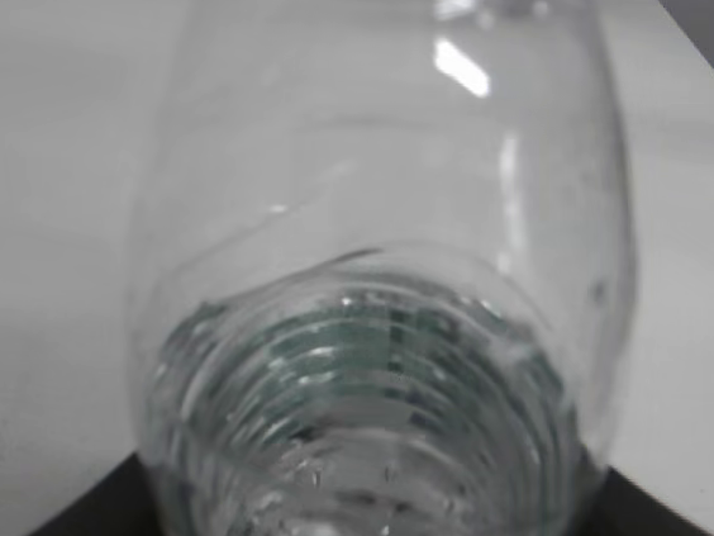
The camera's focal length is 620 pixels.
Range to the spot at pixel (106, 456)? (Unit: centimeters) Number only. 15.0
Please report the distance between the lens and the spot at pixel (115, 194). (Unit: centimeters) Number only. 21.9
Find the depth of the spot at pixel (658, 19). (Unit: centimeters) Number only. 37.4
